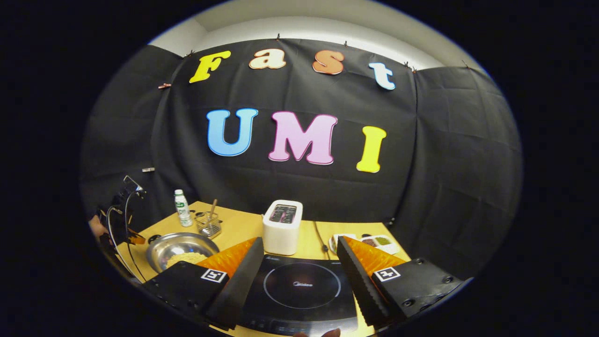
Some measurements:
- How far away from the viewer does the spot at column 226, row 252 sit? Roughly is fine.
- ~0.10m.
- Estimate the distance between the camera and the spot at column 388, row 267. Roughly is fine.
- ~0.07m.
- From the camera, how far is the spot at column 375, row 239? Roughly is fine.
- ~0.56m.
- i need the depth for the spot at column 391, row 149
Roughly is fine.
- ~0.84m.
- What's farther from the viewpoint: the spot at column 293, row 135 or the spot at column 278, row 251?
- The spot at column 293, row 135.
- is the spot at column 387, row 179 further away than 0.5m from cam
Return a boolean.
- True
